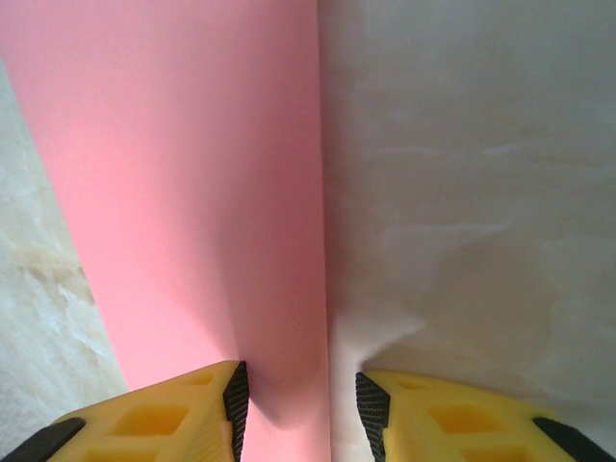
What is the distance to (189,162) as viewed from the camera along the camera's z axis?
83 millimetres

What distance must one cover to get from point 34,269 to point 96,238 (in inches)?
2.14

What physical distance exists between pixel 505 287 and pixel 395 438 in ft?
0.12

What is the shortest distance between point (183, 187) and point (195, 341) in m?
0.05

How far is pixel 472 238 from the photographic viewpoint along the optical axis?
0.06 metres

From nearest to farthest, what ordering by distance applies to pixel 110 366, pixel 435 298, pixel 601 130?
1. pixel 601 130
2. pixel 435 298
3. pixel 110 366

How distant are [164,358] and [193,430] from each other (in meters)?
0.07

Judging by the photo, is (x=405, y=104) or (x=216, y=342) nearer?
(x=405, y=104)

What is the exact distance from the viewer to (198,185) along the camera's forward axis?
85 millimetres

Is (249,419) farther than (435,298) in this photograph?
Yes

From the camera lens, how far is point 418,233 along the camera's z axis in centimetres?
6.8

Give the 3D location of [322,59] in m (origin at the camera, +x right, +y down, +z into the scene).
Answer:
(0.002, -0.029, 0.061)

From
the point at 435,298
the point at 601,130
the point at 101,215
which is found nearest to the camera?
the point at 601,130

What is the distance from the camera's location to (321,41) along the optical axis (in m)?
0.06

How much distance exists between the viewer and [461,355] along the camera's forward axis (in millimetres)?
75

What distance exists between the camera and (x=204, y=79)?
0.237 feet

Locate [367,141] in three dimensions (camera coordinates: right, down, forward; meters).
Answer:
(0.010, -0.016, 0.064)

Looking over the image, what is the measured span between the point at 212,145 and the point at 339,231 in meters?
0.03

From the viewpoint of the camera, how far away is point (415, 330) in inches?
3.03

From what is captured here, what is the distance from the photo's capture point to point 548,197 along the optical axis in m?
0.06

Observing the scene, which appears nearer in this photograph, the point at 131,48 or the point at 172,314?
the point at 131,48

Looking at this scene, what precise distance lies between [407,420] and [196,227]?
0.06 metres

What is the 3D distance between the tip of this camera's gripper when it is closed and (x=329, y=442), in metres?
0.03

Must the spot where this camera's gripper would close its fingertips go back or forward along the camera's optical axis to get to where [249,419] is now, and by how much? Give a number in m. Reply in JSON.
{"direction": "forward", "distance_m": 0.024}

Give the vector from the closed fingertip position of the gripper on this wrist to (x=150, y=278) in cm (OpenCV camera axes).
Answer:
(-4.7, -2.3, 1.7)

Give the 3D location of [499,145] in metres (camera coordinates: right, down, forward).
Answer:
(0.028, -0.013, 0.056)

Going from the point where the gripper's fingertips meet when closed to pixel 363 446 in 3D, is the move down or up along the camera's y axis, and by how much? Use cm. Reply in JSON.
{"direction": "down", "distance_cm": 2.1}
